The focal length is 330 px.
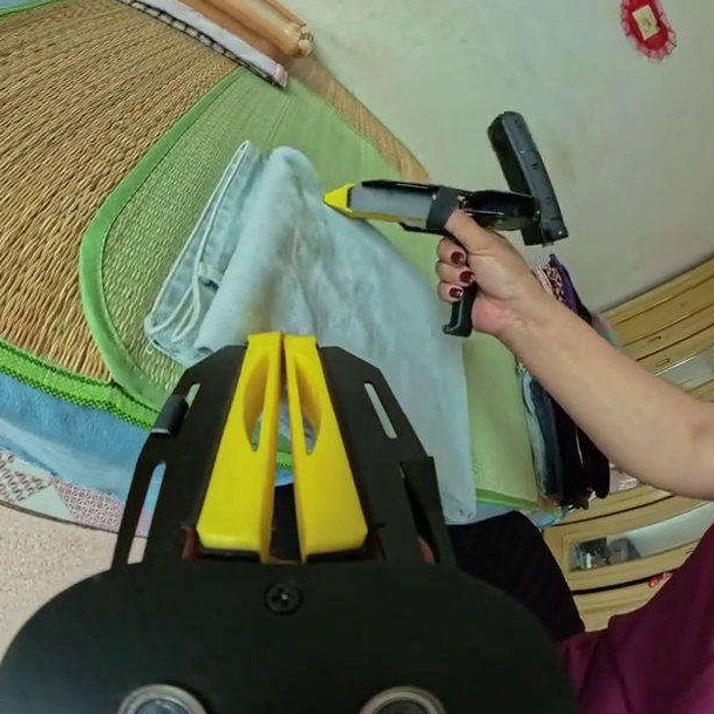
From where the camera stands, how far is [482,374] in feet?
3.421

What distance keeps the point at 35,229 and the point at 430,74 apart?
1768 mm

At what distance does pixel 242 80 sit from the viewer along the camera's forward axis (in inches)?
25.15

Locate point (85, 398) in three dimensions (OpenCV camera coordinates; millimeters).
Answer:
(-232, 38, 219)

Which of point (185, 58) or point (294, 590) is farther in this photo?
point (185, 58)

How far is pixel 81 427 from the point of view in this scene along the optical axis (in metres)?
0.234

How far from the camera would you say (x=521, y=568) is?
810mm

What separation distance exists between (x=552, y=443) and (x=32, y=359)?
1782mm

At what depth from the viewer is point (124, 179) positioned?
1.021ft

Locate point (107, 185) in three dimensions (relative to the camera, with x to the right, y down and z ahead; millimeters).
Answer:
(-295, -214, 292)

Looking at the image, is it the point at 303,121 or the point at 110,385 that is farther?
the point at 303,121

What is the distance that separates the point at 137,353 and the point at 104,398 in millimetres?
58

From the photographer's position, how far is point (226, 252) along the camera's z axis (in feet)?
1.204

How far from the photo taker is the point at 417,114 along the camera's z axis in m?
1.443

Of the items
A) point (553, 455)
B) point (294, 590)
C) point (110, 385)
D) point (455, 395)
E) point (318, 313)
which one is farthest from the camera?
point (553, 455)

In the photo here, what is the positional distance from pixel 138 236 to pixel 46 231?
0.360 ft

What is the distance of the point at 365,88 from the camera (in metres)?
1.325

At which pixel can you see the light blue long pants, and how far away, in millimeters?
[303,269], 412 millimeters
